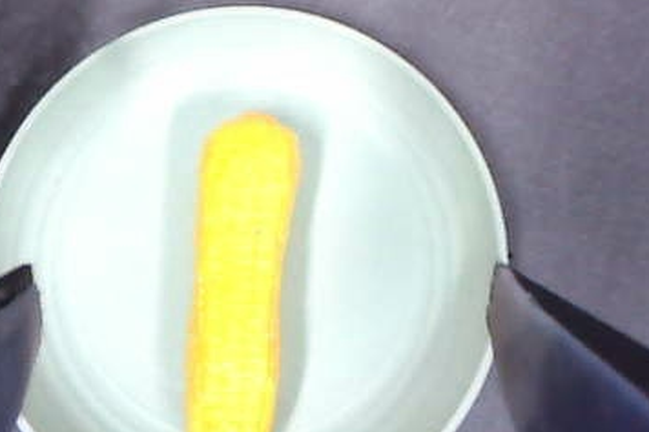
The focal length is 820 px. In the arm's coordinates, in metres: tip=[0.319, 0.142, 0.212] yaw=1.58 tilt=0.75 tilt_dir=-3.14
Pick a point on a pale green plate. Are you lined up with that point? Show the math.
Pale green plate: pixel (79, 157)
Where the gripper would land if lowered straight down: (258, 374)
Offset right in the picture ≈ -0.074 m
Offset up in the picture ≈ 0.087 m
Picture right, in the arm's axes = (cos(yaw), sin(yaw)) = (cos(1.58), sin(1.58)) = (-0.009, 1.000)
Picture up, in the arm's axes = (-sin(yaw), cos(yaw)) = (-1.000, -0.009)
Move = offset right · picture right + offset up · picture up = -0.074 · (-0.009, 1.000) + 0.087 · (-1.000, -0.009) = (-0.086, -0.075) m
Target = tip + move = (0.319, 0.142) + (-0.086, -0.075) = (0.233, 0.067) m
Distance to move = √((-0.086)² + (-0.075)²) = 0.114 m
Lined up (within 0.02 m)? 0.114 ≥ 0.02, so no
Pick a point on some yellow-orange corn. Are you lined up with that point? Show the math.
Yellow-orange corn: pixel (243, 296)
Where the gripper would land if lowered straight down: (258, 374)
Offset right in the picture ≈ -0.005 m
Offset up in the picture ≈ 0.026 m
Picture right, in the arm's axes = (cos(yaw), sin(yaw)) = (cos(1.58), sin(1.58)) = (-0.009, 1.000)
Picture up, in the arm's axes = (-sin(yaw), cos(yaw)) = (-1.000, -0.009)
Move = offset right · picture right + offset up · picture up = -0.005 · (-0.009, 1.000) + 0.026 · (-1.000, -0.009) = (-0.026, -0.005) m
Target = tip + move = (0.319, 0.142) + (-0.026, -0.005) = (0.293, 0.137) m
Distance to move = √((-0.026)² + (-0.005)²) = 0.026 m
Lined up (within 0.02 m)? 0.026 ≥ 0.02, so no
